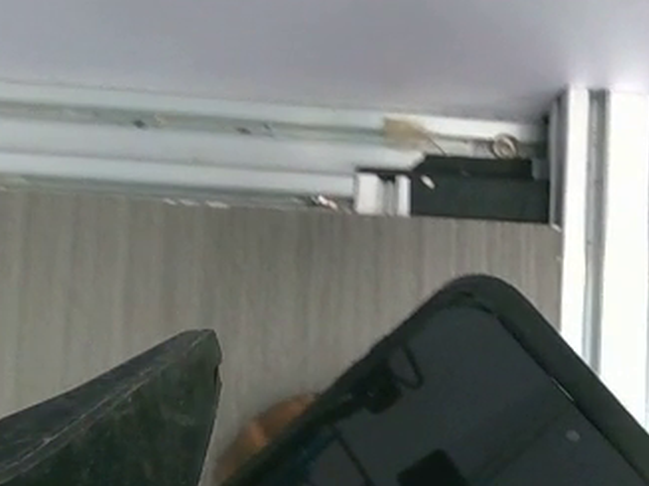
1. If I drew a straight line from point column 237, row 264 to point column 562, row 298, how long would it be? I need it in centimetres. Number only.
13.9
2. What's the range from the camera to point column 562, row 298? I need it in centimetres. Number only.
32.7
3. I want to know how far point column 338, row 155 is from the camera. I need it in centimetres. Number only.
37.6
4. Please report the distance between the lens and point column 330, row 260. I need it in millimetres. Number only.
330
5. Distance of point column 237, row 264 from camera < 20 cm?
no
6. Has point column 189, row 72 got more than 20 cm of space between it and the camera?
yes
